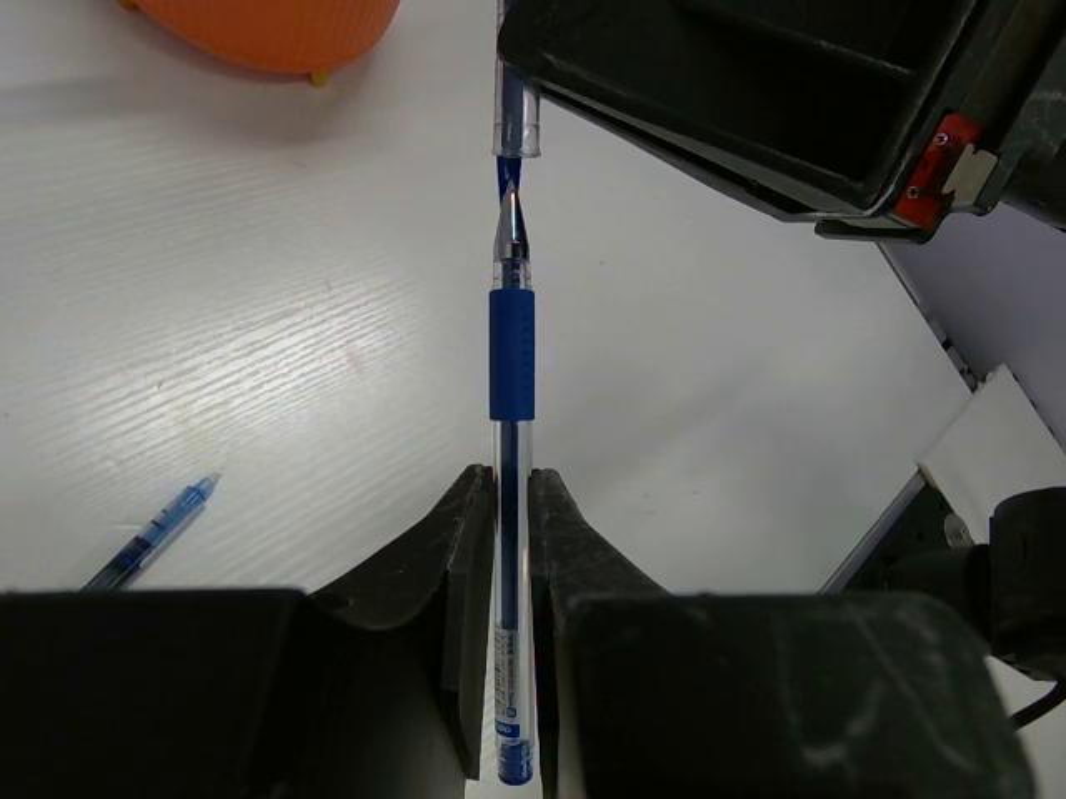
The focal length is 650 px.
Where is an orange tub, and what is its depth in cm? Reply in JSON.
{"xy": [297, 37], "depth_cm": 29.8}
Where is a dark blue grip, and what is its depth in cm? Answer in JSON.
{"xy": [512, 307], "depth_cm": 13.6}
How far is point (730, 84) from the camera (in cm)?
12.8
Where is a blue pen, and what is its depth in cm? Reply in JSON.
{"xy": [175, 516], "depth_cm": 24.4}
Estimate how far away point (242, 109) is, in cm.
31.7
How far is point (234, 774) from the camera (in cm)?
2.9
